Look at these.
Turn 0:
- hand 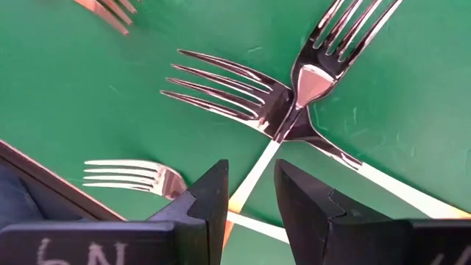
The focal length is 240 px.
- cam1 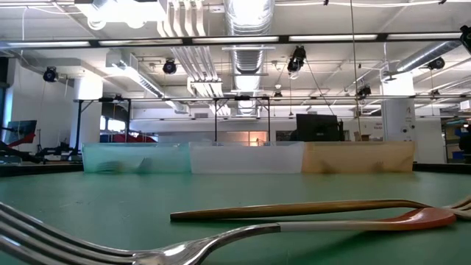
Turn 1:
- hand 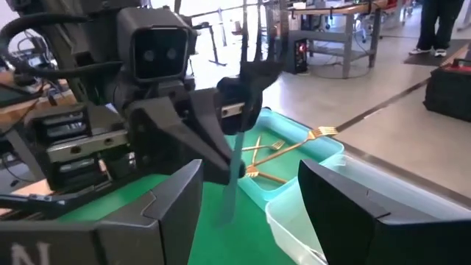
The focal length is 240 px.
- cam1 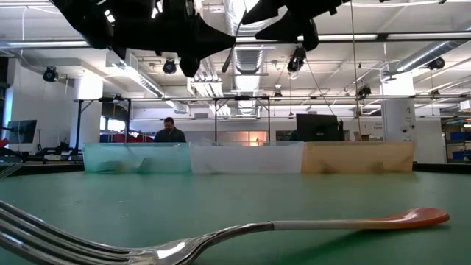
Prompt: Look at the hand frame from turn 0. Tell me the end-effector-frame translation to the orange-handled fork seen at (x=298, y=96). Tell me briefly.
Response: I'd say 1.8 cm right, 3.3 cm up and 1.0 cm forward.

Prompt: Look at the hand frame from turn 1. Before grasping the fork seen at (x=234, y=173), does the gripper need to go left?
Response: yes

